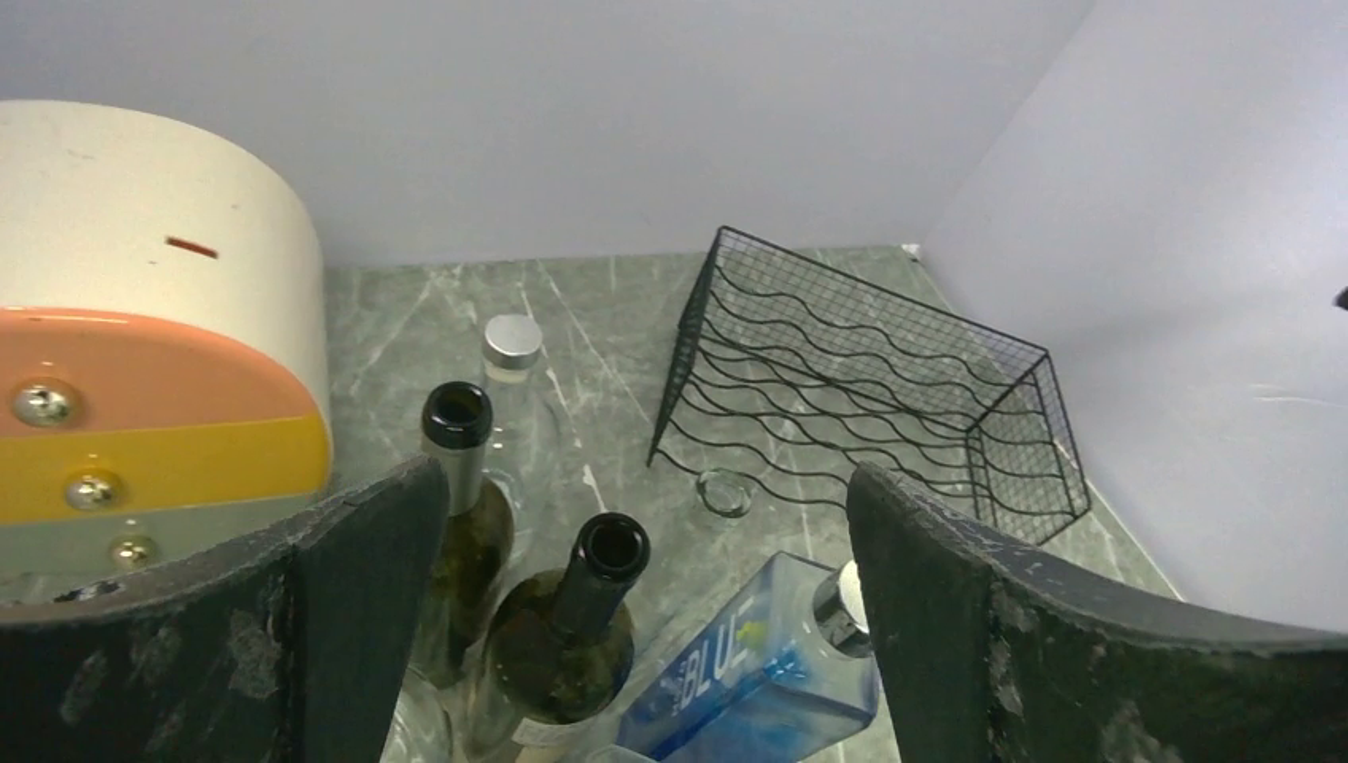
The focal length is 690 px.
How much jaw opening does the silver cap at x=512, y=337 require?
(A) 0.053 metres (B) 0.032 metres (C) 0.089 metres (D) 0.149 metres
B
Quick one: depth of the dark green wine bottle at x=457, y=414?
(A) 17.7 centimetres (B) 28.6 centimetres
B
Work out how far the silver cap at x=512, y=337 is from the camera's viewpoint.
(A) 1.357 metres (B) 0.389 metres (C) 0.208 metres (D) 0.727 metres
B
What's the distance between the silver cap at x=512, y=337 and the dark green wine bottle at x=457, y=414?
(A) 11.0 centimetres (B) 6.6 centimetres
A
